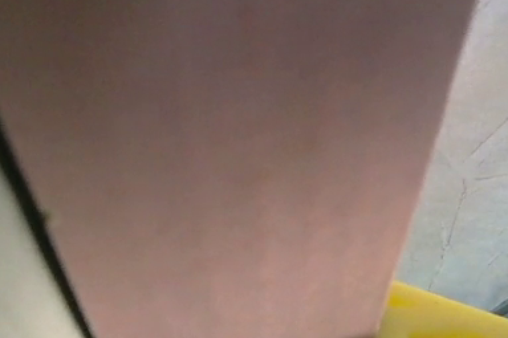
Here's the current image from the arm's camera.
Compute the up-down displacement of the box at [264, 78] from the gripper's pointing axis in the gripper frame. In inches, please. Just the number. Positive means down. -2.2
